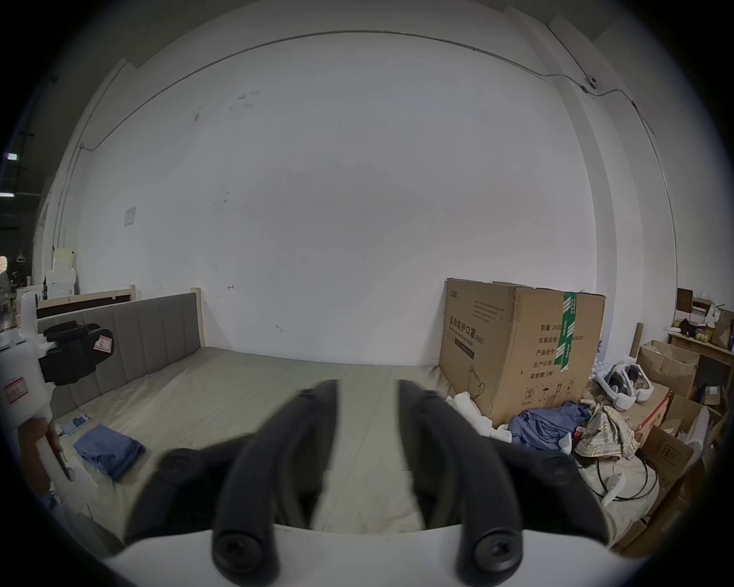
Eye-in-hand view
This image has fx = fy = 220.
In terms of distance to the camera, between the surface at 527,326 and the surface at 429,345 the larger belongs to the surface at 429,345.
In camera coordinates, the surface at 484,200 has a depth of 1086 millimeters.
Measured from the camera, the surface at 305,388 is 857 millimeters away.
